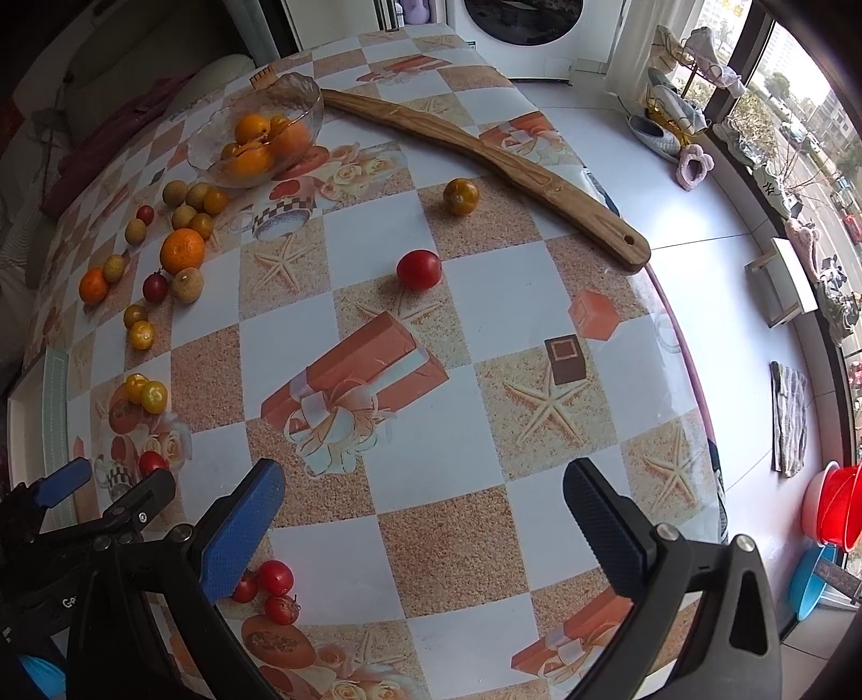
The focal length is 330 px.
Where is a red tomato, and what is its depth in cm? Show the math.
Position in the image: (419, 268)
Endpoints: (396, 271), (442, 271)
Apparent size = 442 - 396 = 46 px
True size ~ 2.5 cm
Depth = focal length * true size / apparent size = 330 * 2.5 / 46 = 17.9 cm
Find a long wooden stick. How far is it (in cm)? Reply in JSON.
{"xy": [485, 156], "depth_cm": 19.5}
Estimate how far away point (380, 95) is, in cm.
24.0
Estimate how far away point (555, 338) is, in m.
0.170
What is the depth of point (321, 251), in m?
0.196
